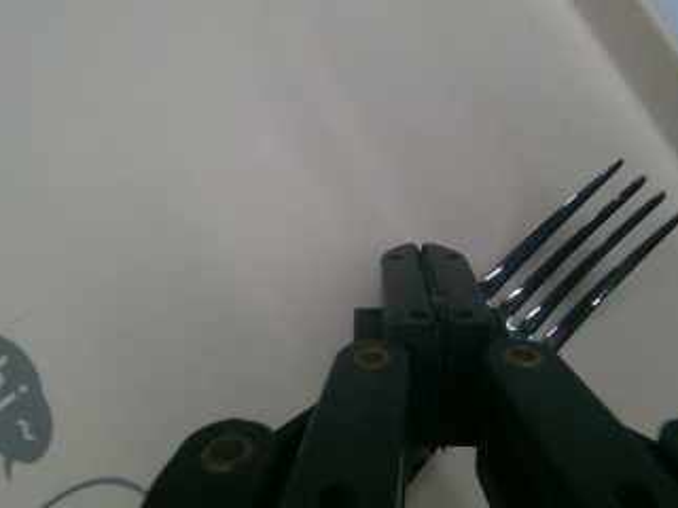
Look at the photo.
Prompt: Looking at this photo, what's the depth of point (236, 354)?
A) 55 mm
B) 116 mm
Response: B) 116 mm

Prompt: Which of the dark fork at pixel (585, 267) and point (62, 94) is the camera farther from?
A) point (62, 94)
B) the dark fork at pixel (585, 267)
Response: A) point (62, 94)

Prompt: Has point (369, 24) got more than 200 mm of space between it and the camera?
A) No
B) Yes
Response: A) No

Prompt: Work out how far point (94, 185) is from the camera's viewpoint.
A) 1121 mm
B) 261 mm
C) 541 mm
D) 126 mm
Response: D) 126 mm

Prompt: distance camera point (655, 183)
A) 67 mm
B) 182 mm
C) 110 mm
Response: C) 110 mm

Prompt: Is point (7, 443) more than 60 mm from where the picture was taken?
A) Yes
B) No
Response: A) Yes

Prompt: Say how far point (621, 346) is from point (236, 354).
A) 94 mm
B) 65 mm
Response: A) 94 mm

